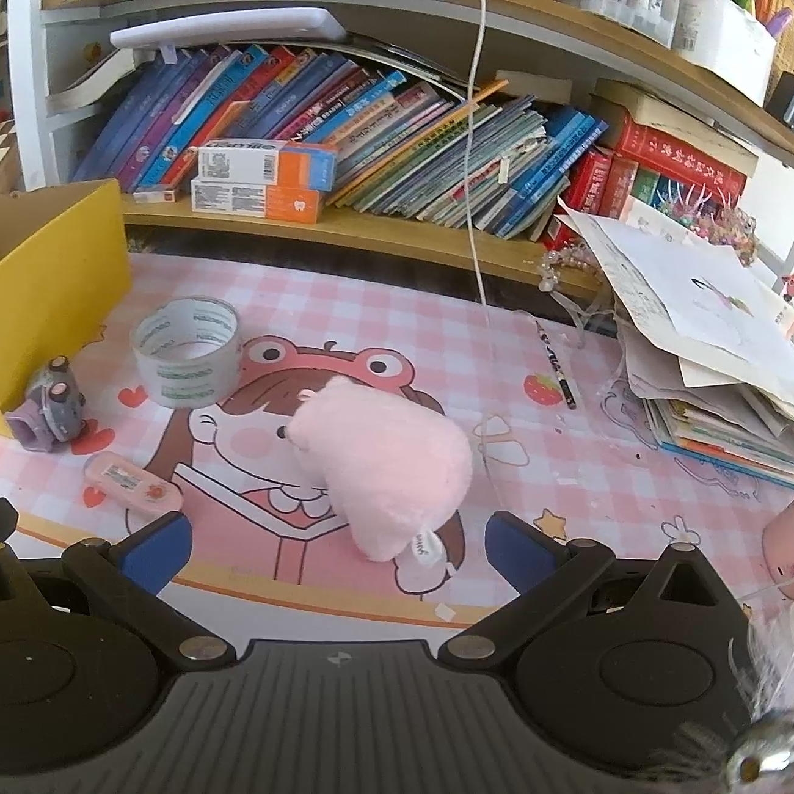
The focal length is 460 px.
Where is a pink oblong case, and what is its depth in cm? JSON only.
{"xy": [132, 483], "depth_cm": 24.4}
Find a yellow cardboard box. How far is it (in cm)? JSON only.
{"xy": [16, 294], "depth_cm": 24.6}
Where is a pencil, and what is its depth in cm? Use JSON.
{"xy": [556, 364], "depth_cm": 38.8}
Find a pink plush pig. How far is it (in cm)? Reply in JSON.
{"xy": [382, 471], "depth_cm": 21.5}
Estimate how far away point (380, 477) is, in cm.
21.4
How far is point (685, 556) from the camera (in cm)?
6.9
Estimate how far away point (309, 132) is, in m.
0.434
